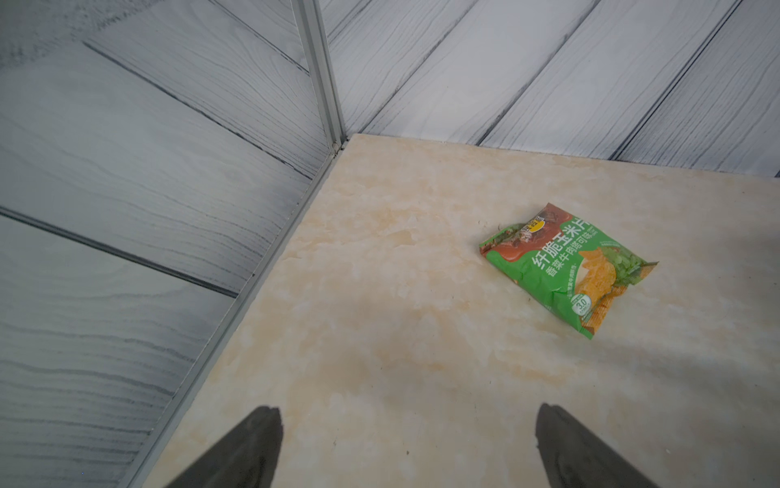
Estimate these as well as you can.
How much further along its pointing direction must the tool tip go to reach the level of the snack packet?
0.182 metres
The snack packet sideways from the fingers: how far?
right by 0.179 metres
